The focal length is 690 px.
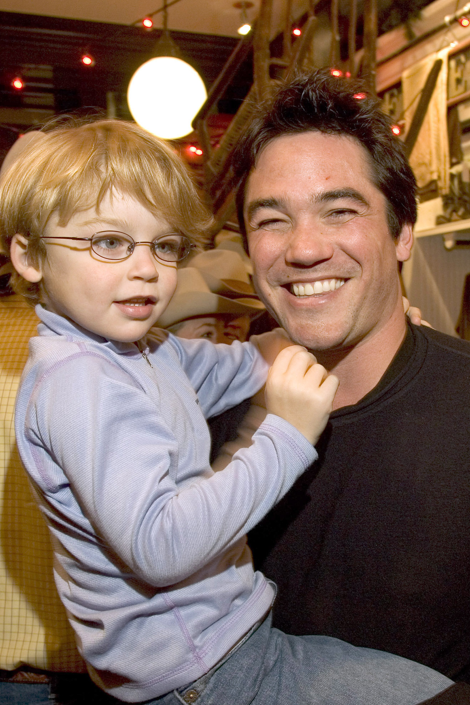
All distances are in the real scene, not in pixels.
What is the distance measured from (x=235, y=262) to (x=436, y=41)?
3.20 meters

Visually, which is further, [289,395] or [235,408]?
[235,408]

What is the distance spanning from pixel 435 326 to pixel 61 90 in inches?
165

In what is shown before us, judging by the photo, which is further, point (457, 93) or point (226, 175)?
point (457, 93)

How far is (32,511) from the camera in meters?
1.63

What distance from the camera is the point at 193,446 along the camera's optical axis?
129 cm

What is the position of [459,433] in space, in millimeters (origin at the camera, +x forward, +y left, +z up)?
(1268, -422, -153)

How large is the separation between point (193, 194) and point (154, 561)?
2.37 ft

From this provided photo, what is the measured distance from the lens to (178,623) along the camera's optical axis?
1136 mm

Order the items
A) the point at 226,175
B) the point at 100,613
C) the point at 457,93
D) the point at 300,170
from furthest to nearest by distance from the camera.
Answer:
the point at 457,93 → the point at 226,175 → the point at 300,170 → the point at 100,613

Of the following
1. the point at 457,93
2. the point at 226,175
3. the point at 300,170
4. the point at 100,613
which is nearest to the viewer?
the point at 100,613

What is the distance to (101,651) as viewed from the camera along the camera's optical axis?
3.77 feet

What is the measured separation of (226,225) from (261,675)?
2.76m

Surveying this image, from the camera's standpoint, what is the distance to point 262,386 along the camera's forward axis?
1644 mm

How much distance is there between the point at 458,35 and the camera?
16.2 ft

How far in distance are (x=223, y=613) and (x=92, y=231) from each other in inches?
27.6

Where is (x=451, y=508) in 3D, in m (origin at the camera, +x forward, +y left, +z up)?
(1.22, -0.39, -0.28)

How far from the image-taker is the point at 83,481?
1067 mm

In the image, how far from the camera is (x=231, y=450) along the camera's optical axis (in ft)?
5.40

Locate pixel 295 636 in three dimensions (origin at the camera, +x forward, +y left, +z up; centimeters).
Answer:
(132, -12, -56)

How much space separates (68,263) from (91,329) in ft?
0.39

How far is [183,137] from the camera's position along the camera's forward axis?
5124mm
